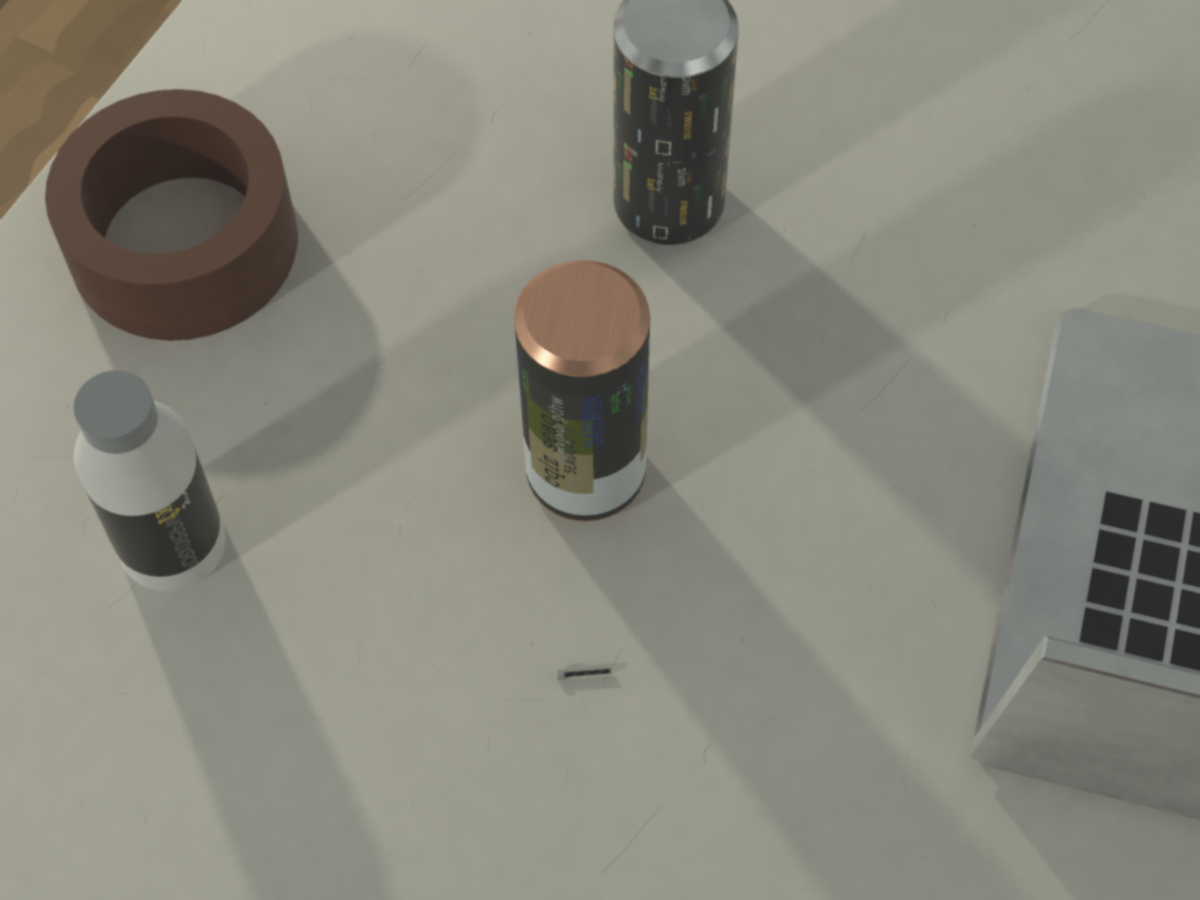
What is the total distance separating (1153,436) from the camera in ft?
3.011

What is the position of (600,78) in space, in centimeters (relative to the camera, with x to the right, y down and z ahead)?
(0.0, -18.4, 102.9)

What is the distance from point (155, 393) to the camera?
3.101ft

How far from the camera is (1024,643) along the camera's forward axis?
2.858 ft

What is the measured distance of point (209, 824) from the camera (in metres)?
0.848

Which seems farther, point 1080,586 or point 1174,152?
point 1174,152

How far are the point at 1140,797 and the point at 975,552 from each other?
0.426 ft

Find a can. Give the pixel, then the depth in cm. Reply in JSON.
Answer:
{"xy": [672, 116], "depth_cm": 89.0}

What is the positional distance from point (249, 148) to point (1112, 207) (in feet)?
1.336

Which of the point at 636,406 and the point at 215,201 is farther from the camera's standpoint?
the point at 215,201

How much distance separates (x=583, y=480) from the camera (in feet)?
2.867

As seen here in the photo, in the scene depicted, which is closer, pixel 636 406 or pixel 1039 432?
pixel 636 406

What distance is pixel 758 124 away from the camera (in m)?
1.015

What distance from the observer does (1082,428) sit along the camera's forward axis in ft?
3.018

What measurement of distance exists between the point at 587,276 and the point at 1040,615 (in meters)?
0.244

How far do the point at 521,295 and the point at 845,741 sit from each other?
0.756 feet

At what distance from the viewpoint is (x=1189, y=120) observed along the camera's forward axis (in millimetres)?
1015

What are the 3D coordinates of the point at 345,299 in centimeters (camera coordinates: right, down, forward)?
(-11.9, -7.0, 96.9)
